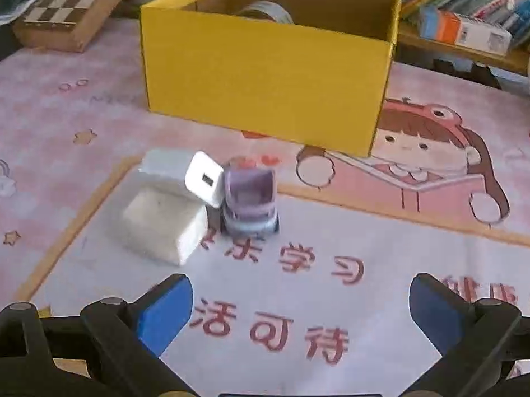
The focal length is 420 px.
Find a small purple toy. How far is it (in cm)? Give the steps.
Position in the image: (250, 200)
Opposite edges: (249, 237), (250, 167)
Size in the image = √((250 − 249)² + (237 − 167)²) = 70 px
Real size ≈ 4.9 cm
Depth = focal length × real size / size in the image = 420 × 4.9 / 70 = 29.4 cm
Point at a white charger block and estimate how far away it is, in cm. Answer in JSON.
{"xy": [187, 175], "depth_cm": 26.1}
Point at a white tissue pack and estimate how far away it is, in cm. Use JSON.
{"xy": [162, 225], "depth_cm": 26.9}
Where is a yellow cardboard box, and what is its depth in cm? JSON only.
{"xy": [265, 77], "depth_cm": 36.9}
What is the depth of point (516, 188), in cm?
38.7
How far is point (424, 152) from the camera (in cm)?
41.9
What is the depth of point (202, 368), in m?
0.222
